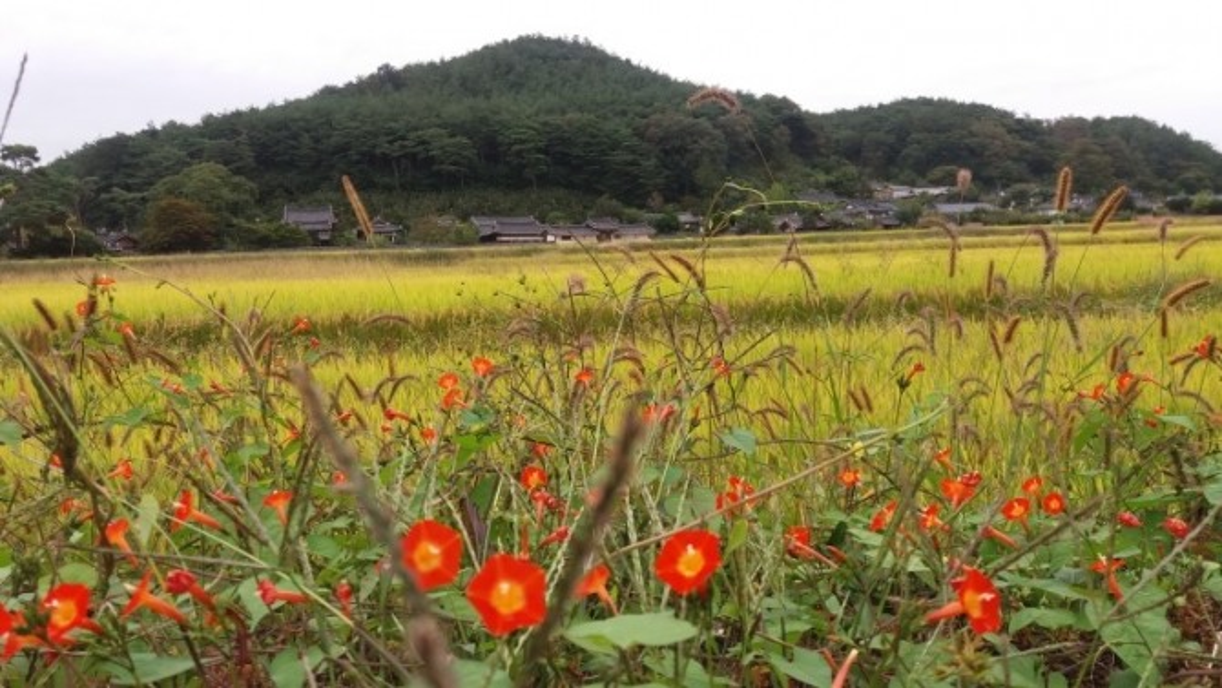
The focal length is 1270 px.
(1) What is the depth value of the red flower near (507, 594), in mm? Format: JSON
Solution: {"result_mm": 463}
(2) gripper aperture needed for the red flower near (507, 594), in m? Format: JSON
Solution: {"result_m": 0.029}
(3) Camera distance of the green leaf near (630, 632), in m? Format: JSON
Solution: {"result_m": 0.463}
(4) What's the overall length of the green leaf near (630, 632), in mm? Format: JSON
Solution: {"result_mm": 47}
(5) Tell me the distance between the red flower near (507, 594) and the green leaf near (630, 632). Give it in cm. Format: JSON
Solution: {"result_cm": 4.7}
